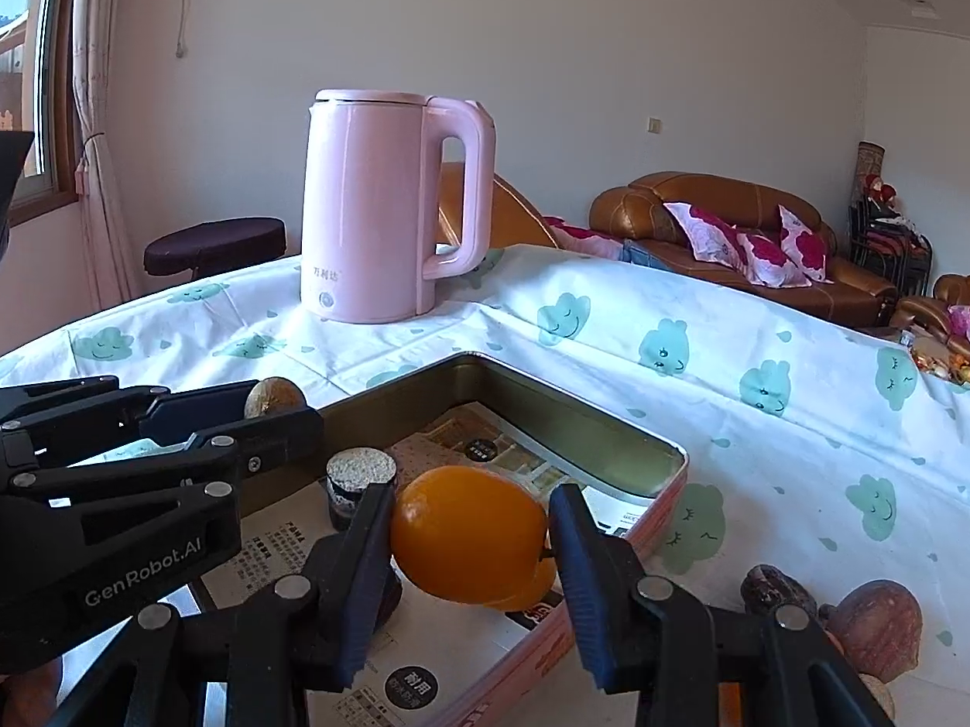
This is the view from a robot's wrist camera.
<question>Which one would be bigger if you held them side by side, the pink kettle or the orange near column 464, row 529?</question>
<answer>The pink kettle.</answer>
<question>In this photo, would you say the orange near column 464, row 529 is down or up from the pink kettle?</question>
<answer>Down.</answer>
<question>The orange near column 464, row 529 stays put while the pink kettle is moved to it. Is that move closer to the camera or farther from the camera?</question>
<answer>Closer.</answer>
